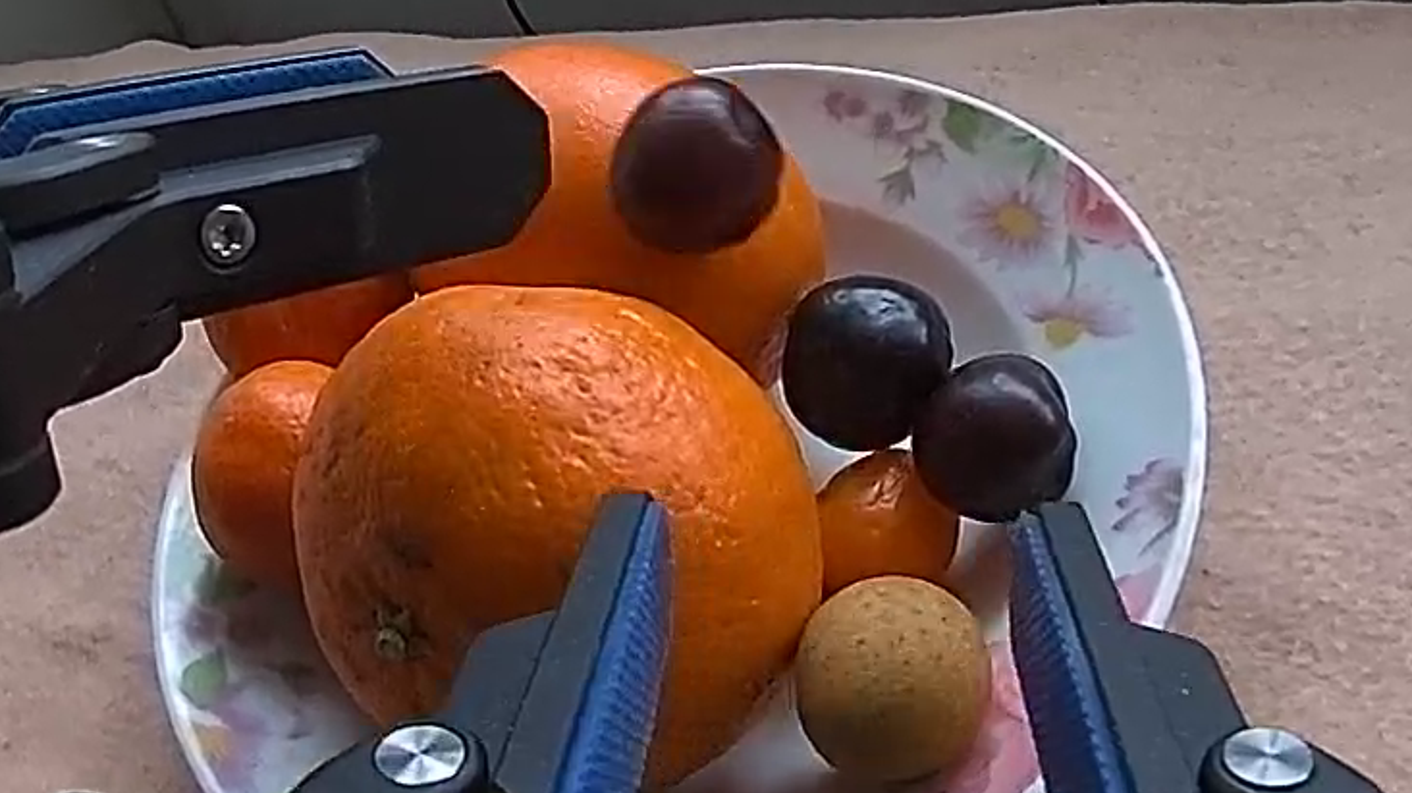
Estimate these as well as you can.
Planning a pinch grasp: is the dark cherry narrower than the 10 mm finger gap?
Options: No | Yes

No

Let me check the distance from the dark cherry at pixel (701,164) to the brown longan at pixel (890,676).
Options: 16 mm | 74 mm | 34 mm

74 mm

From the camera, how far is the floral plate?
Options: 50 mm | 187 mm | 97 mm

187 mm

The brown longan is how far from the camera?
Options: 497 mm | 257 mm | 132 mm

132 mm

